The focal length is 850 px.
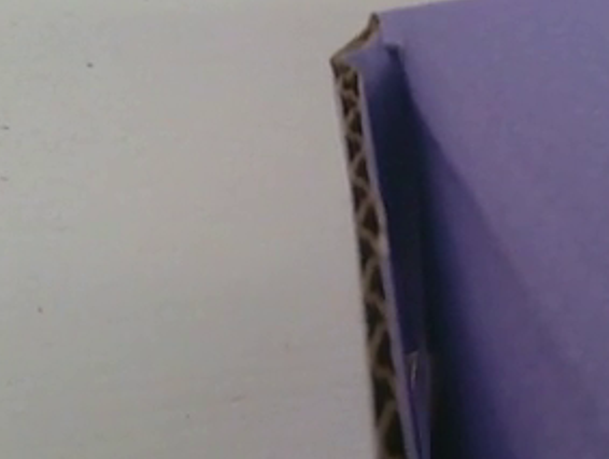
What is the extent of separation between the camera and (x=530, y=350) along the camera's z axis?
0.060m

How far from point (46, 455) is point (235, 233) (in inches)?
2.59

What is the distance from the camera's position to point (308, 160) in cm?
22.3

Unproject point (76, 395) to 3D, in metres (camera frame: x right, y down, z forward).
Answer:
(-0.048, 0.036, 0.186)

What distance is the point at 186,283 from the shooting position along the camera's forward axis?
0.202m

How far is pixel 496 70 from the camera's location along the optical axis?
84 millimetres

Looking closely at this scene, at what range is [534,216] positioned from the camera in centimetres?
6.8

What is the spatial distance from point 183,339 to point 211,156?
0.162 ft

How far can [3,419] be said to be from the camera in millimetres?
182

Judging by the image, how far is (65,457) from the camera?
0.180 m

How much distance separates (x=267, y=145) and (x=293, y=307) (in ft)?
0.149

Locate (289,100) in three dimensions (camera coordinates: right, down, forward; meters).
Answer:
(-0.003, -0.034, 0.231)

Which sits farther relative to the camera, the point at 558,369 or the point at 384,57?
the point at 384,57

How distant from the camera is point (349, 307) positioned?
8.08 inches

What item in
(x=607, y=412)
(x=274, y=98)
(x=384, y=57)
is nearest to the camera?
(x=607, y=412)

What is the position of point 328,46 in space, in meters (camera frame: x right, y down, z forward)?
(0.007, -0.051, 0.242)

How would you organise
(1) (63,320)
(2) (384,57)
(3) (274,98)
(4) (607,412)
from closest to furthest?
(4) (607,412) → (2) (384,57) → (1) (63,320) → (3) (274,98)

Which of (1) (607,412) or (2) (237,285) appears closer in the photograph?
(1) (607,412)

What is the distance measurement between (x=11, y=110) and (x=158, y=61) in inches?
1.51

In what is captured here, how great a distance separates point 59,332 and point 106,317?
1.0cm

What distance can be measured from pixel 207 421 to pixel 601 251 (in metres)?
0.137

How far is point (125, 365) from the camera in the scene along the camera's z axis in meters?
0.191
